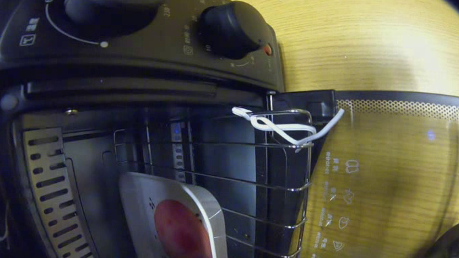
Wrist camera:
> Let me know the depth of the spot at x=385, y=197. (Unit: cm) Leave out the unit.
11.2
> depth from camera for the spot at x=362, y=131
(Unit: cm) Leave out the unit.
12.7
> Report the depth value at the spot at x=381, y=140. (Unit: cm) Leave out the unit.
11.9
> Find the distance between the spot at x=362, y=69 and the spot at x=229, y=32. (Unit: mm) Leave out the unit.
96
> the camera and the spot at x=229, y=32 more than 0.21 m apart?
No
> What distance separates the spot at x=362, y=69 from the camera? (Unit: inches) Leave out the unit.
5.0
